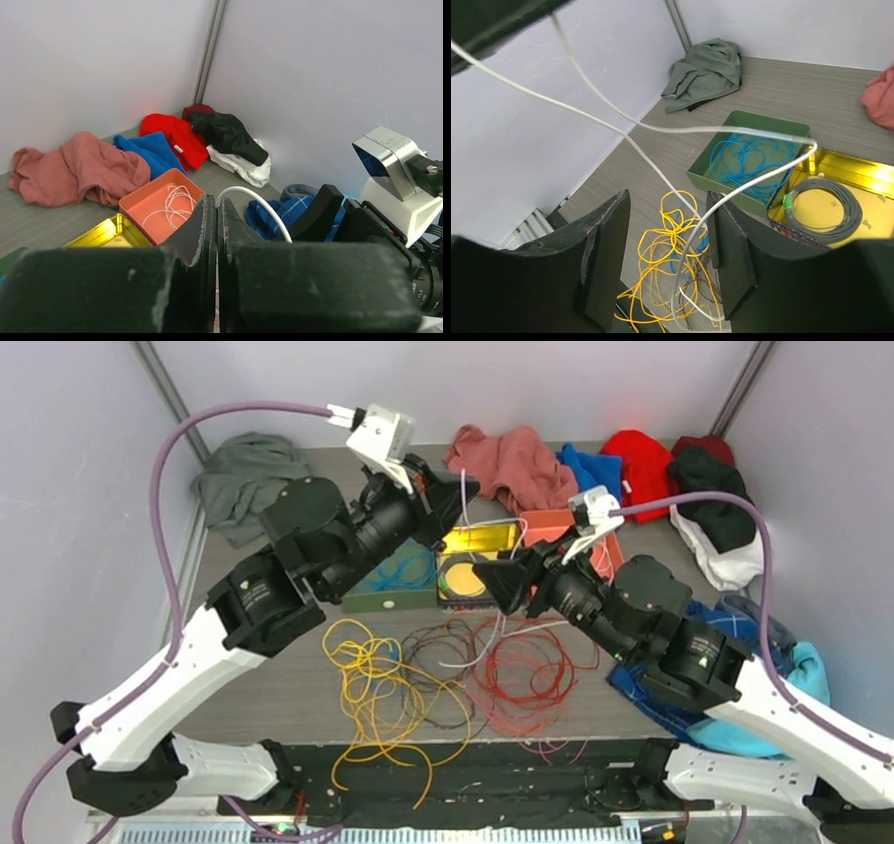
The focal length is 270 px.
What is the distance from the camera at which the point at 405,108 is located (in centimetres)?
58.3

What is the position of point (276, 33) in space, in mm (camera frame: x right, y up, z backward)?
(143, 353, -712)

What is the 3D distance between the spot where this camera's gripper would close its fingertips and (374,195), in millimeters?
138

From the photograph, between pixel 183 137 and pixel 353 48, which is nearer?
pixel 353 48

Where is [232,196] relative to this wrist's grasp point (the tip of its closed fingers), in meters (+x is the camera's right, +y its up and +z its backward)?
(0.034, -0.063, -0.641)

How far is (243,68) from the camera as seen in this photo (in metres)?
0.826

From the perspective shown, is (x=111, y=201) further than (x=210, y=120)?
No

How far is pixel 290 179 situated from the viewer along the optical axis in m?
0.869

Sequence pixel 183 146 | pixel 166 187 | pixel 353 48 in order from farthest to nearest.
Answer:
pixel 183 146, pixel 166 187, pixel 353 48

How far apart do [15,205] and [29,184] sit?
5.7cm

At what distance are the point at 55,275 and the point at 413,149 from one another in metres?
0.201

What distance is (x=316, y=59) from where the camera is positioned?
672 mm

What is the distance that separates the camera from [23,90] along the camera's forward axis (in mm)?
561

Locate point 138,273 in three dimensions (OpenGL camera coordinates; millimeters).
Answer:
(-10, -12, -32)

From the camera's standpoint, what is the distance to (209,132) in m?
0.794

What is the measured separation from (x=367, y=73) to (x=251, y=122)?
36.8 cm

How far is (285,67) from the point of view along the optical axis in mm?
730

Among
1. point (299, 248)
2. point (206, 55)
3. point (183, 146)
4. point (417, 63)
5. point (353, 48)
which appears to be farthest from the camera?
point (206, 55)

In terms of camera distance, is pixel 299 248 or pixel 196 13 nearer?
pixel 299 248

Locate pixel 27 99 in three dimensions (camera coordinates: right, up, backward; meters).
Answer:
(-0.420, 0.148, -0.579)

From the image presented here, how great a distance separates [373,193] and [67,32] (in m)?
0.627

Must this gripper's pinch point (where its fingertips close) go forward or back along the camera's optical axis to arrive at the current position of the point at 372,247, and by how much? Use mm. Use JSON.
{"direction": "back", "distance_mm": 115}

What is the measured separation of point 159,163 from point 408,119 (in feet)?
1.992

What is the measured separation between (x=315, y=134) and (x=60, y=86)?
648 mm

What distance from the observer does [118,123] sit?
2.679ft

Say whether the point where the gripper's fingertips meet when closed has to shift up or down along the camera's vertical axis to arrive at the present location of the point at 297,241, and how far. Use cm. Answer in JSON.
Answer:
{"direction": "down", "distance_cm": 4.5}

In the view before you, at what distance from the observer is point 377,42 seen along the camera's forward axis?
0.572 m
